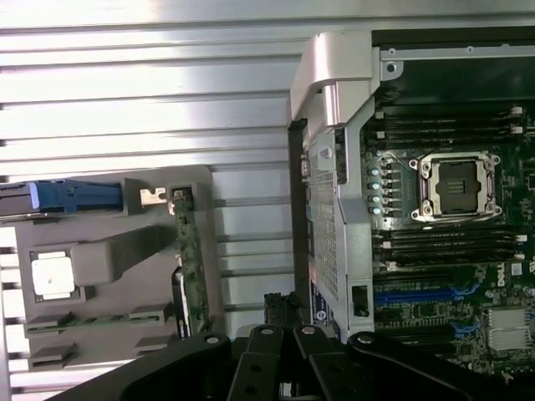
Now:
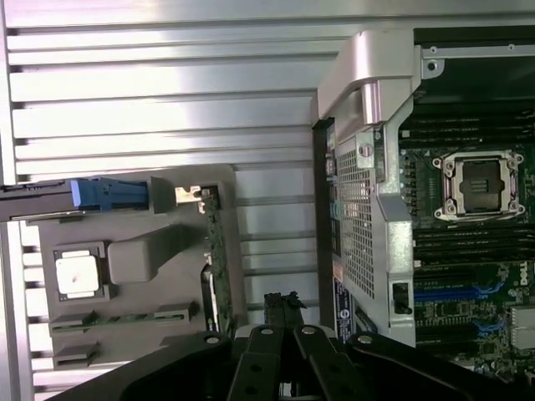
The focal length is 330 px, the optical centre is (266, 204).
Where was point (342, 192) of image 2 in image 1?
[314, 193]
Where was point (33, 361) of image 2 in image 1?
[9, 362]
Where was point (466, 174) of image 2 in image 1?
[442, 175]
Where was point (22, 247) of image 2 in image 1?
[0, 248]
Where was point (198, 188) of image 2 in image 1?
[163, 190]
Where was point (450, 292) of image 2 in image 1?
[427, 294]
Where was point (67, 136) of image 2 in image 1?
[44, 137]
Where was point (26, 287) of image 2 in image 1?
[3, 288]
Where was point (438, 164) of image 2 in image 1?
[414, 166]
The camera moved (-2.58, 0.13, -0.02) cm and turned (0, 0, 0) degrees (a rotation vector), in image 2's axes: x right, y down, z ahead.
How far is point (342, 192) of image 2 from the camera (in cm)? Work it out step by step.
In image 1: (314, 193)
Lens distortion: small
Without the rotation = (314, 193) rotated by (0, 0, 0) degrees = (314, 193)
Disparity in x = 314 - 342 = -28 px
Pixels from centre = 314 - 266 = 48 px
Depth = (focal length * move right - pixels from centre * move ahead) / disparity = (330 * (-2.58) - 48 * (-0.02)) / (-28) = (-851.4 - (-0.96)) / (-28) = -850.44 / (-28) = 30.4 cm
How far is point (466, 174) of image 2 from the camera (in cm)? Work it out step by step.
In image 1: (442, 175)
Lens distortion: small
Without the rotation = (442, 175) rotated by (0, 0, 0) degrees = (442, 175)
Disparity in x = 442 - 466 = -24 px
Pixels from centre = 442 - 266 = 176 px
Depth = (focal length * move right - pixels from centre * move ahead) / disparity = (330 * (-2.58) - 176 * (-0.02)) / (-24) = (-851.4 - (-3.52)) / (-24) = -847.88 / (-24) = 35.3 cm
